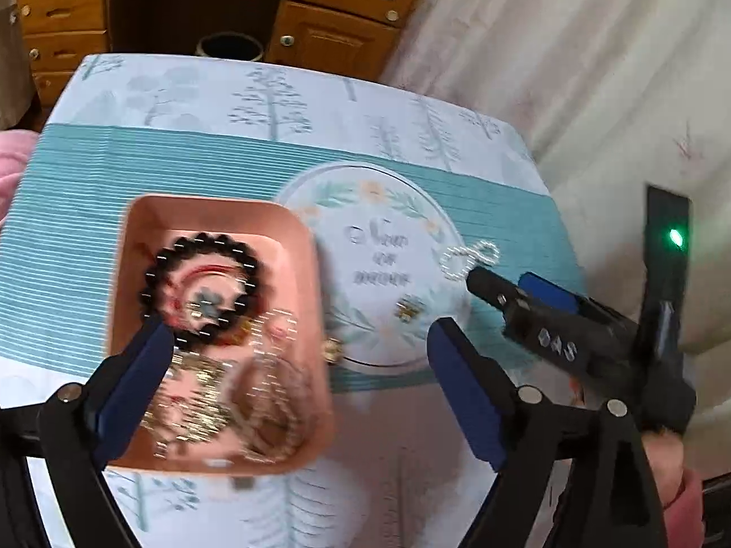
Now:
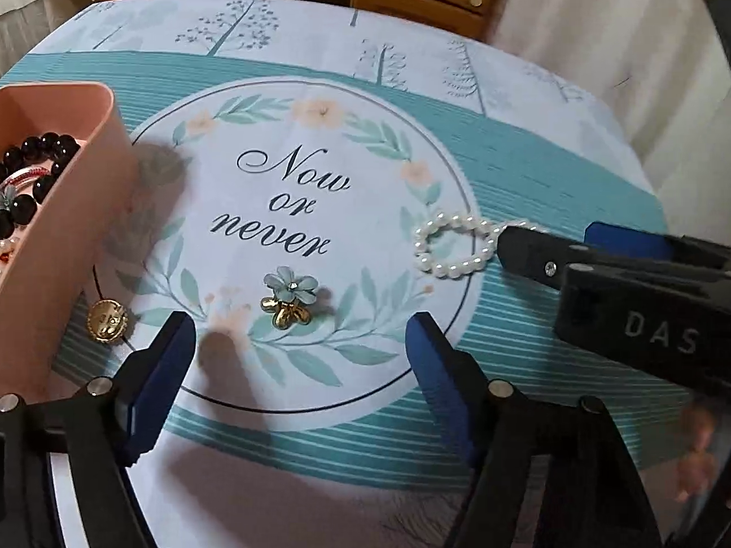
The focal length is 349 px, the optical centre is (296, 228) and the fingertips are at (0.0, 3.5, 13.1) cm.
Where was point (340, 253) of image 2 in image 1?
[416, 280]
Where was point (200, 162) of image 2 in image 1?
[327, 241]
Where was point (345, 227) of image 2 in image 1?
[413, 266]
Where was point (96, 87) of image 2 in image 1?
[276, 206]
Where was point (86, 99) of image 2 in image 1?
[268, 214]
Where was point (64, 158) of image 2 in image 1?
[243, 256]
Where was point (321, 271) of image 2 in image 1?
[414, 291]
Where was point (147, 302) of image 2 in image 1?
[342, 332]
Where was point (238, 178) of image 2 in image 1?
[353, 247]
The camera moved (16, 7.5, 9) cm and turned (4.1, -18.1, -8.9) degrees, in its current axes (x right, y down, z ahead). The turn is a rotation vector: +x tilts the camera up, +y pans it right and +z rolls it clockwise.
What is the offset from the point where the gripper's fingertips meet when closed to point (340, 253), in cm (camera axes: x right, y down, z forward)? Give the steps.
Same point in image 1: (416, 280)
Lens distortion: small
Corrected for the turn = (416, 280) rotated by (-4.1, 18.1, 8.9) degrees = (548, 349)
Parallax in x = 548 - 340 = 208 px
Pixels from centre = 548 - 296 = 252 px
Depth = (focal length * move right - pixels from centre * move ahead) / parallax = (349 * 16 - 252 * 9) / 208 = (5584 - 2268) / 208 = 3316 / 208 = 15.9 cm
Right of the camera = (x - centre x) * depth / focal length = (340 - 296) * 15.9 / 349 = 2.0 cm
Down from the camera = (y - centre y) * depth / focal length = (253 - 228) * 15.9 / 349 = 1.1 cm
From the fingertips = (right, down, depth) - fingertips = (2.0, 1.1, 15.9) - (0.0, 3.5, 13.1) = (2.0, -2.4, 2.8) cm
Between the fingers? no
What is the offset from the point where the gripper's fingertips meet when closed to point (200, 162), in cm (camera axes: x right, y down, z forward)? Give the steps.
Same point in image 1: (327, 241)
Lens distortion: small
Corrected for the turn = (327, 241) rotated by (-4.1, 18.1, 8.9) degrees = (441, 283)
Parallax in x = 441 - 200 = 241 px
Pixels from centre = 441 - 296 = 145 px
Depth = (focal length * move right - pixels from centre * move ahead) / parallax = (349 * 16 - 145 * 9) / 241 = (5584 - 1305) / 241 = 4279 / 241 = 17.8 cm
Right of the camera ~ -5.1 cm
Down from the camera ~ -3.5 cm
From the fingertips = (right, down, depth) - fingertips = (-5.1, -3.5, 17.8) - (0.0, 3.5, 13.1) = (-5.1, -7.0, 4.7) cm
Between the fingers? no
